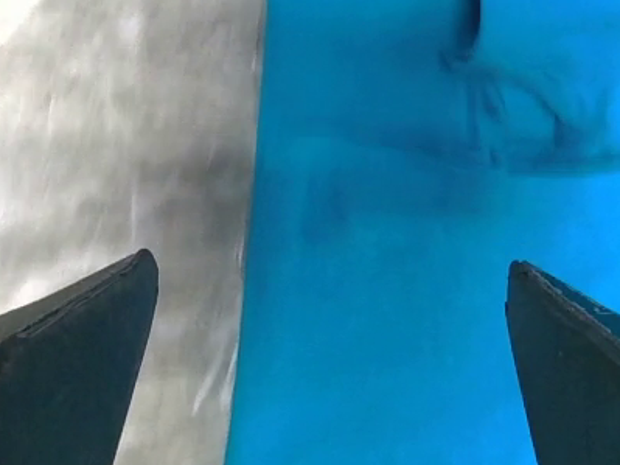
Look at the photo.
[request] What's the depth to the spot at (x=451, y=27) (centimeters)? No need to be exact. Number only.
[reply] 21
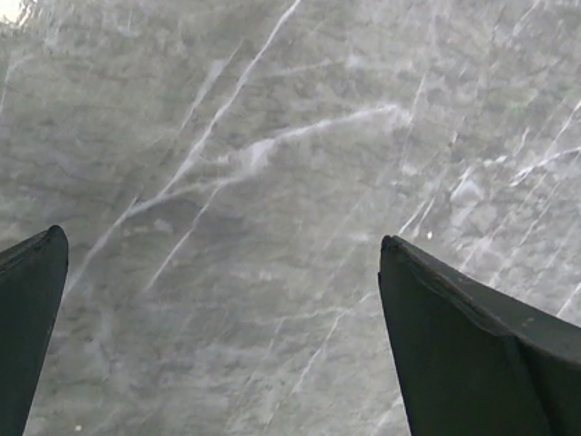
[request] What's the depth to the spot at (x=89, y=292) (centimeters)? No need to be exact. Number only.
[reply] 23
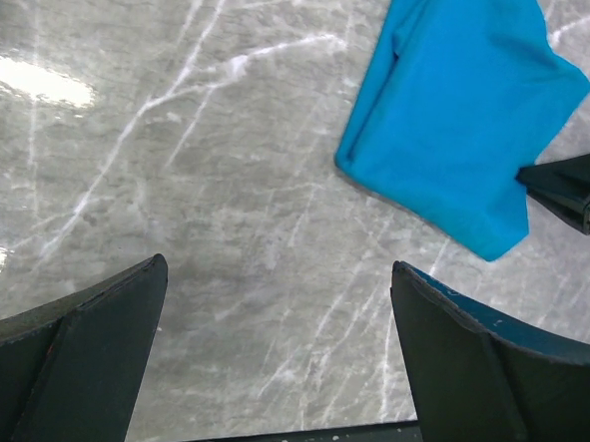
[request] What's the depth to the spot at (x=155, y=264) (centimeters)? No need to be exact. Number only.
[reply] 14
